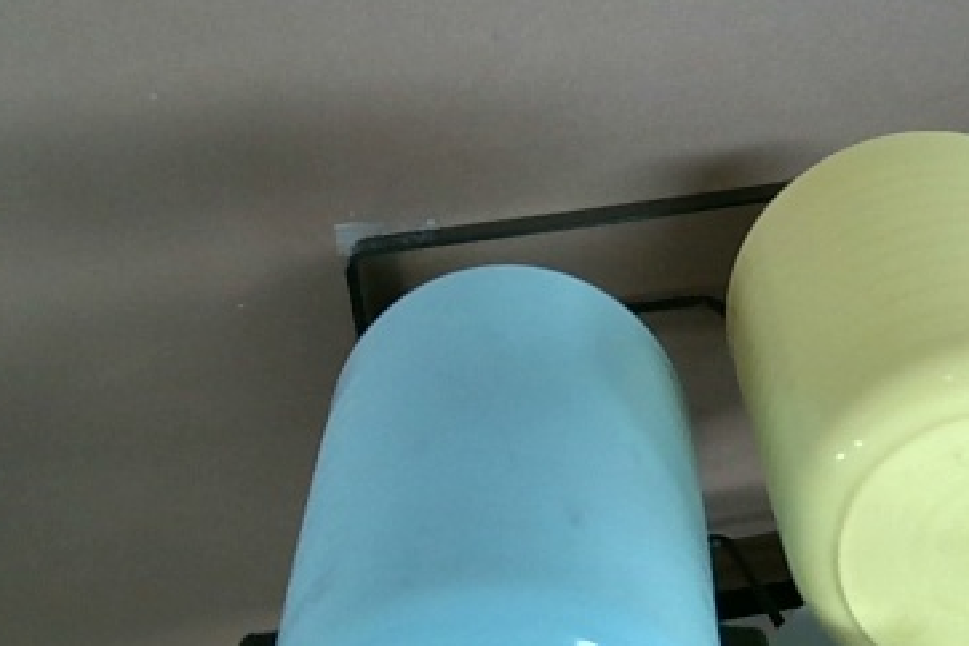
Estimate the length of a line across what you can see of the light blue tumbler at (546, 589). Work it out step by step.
Real span ~ 5.5 cm
Endpoints: (289, 589), (711, 589)
Apparent span = 711 - 289 = 422 px
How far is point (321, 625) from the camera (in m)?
0.122
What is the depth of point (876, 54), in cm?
28.1
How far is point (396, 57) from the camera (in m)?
0.267
